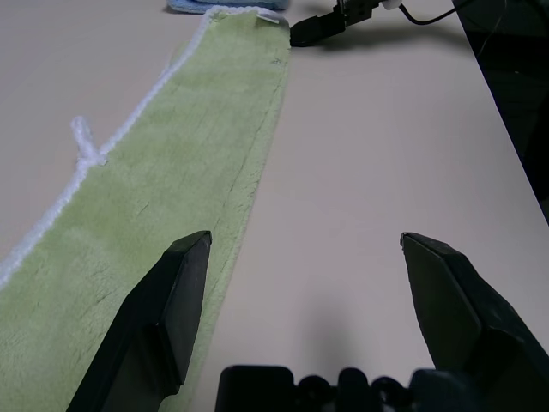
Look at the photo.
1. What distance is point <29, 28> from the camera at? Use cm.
43.2
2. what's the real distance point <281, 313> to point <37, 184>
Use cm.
20.6
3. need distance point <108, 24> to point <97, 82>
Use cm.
15.6
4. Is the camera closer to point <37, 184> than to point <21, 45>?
yes
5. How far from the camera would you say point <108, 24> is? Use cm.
44.2
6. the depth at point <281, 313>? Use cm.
18.6
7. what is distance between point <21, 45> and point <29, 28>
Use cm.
5.1
